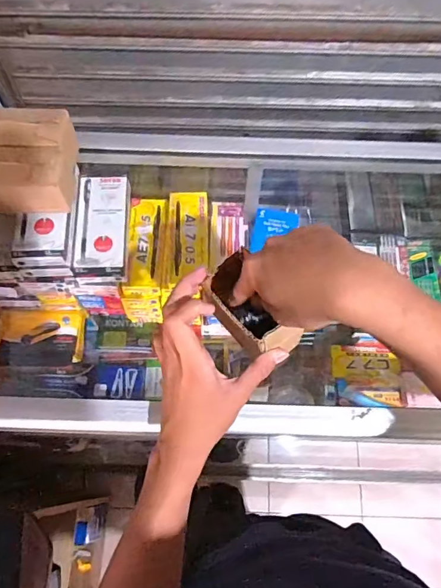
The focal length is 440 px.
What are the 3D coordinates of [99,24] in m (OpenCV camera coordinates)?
(-0.215, -0.473, 0.844)

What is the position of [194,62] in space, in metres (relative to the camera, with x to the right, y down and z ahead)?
(-0.049, -0.435, 0.898)

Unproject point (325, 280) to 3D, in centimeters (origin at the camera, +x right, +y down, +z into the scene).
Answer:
(7.4, -0.8, 31.2)

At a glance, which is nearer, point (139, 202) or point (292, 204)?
point (139, 202)

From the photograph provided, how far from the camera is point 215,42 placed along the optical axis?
2.813ft

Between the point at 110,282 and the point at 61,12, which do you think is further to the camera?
the point at 61,12

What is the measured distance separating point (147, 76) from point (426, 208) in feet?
1.97

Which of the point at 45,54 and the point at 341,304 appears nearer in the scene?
the point at 341,304

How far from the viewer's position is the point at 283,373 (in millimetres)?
990

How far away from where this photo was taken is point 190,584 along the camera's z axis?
39.9 centimetres

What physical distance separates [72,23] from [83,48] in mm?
50

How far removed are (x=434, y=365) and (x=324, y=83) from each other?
0.78 m

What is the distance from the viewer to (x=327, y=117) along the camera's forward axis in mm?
1001

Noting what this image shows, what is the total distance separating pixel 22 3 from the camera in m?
0.80

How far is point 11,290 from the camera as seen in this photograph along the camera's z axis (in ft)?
2.06

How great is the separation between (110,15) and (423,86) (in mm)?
610

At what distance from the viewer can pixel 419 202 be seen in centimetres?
81.1

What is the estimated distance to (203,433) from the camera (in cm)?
38.7

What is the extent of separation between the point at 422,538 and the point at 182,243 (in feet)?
4.13

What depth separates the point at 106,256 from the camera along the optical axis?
1.941 feet

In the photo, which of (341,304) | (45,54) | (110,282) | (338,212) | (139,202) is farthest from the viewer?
(45,54)

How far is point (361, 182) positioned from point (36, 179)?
55.6 centimetres

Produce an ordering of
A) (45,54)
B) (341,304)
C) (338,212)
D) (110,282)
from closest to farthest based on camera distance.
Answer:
(341,304)
(110,282)
(338,212)
(45,54)
